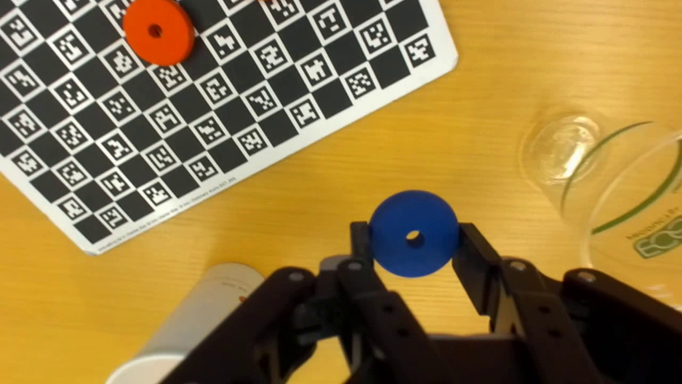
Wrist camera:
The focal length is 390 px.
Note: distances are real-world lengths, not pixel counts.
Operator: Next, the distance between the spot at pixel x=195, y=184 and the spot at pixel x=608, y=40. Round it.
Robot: Around 0.28 metres.
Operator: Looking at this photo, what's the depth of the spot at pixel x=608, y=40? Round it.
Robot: The depth is 0.24 metres.
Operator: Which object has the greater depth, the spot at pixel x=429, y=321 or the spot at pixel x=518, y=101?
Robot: That would be the spot at pixel x=429, y=321.
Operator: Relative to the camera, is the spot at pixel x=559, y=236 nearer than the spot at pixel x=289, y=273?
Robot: Nope.
